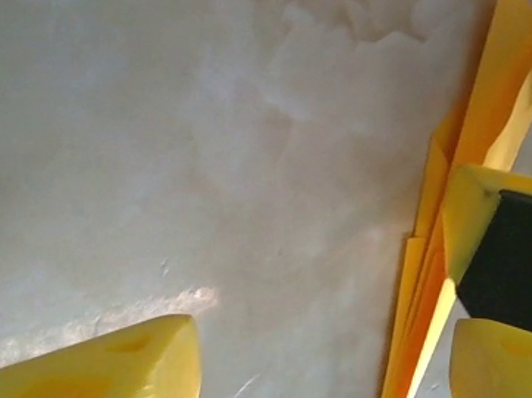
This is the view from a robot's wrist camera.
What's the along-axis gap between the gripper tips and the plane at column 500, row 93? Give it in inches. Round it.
6 in.

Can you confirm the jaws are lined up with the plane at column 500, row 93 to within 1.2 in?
No.

